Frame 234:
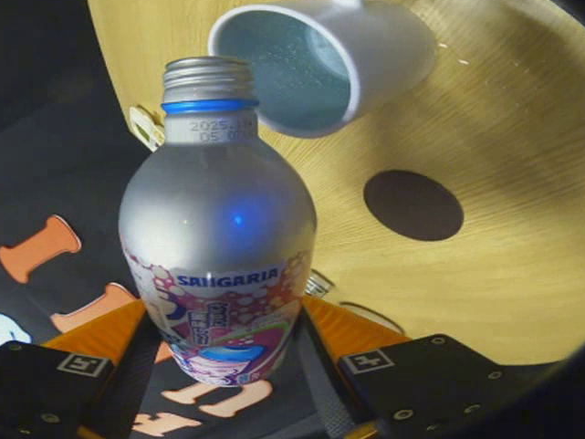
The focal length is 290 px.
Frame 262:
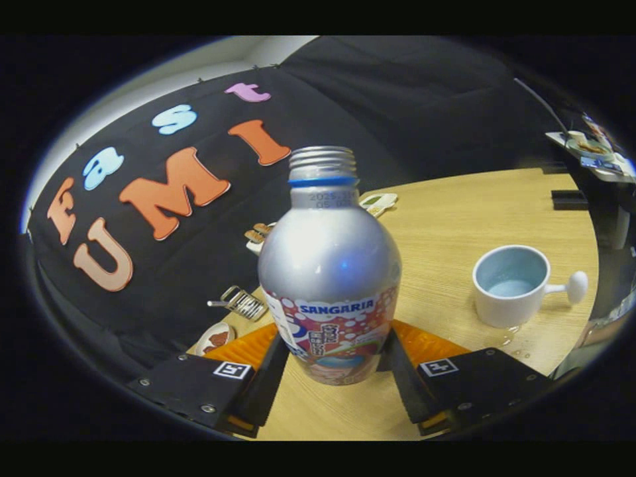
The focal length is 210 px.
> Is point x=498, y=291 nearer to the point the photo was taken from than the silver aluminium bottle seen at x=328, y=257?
No
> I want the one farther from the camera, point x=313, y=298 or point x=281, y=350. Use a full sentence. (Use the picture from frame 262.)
As for point x=313, y=298 and point x=281, y=350, the farther away is point x=281, y=350.
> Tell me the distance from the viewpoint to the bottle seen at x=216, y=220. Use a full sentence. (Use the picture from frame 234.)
The image puts the bottle seen at x=216, y=220 at a depth of 7.1cm.
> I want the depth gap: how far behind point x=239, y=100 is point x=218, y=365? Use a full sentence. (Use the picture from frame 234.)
Seen from the camera, point x=218, y=365 lies further off than point x=239, y=100 by about 3.0cm.
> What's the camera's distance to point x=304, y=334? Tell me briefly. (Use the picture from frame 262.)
Point x=304, y=334 sits 8.4cm from the camera.
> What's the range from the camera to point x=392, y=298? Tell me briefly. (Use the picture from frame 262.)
The camera is separated from point x=392, y=298 by 8.3cm.
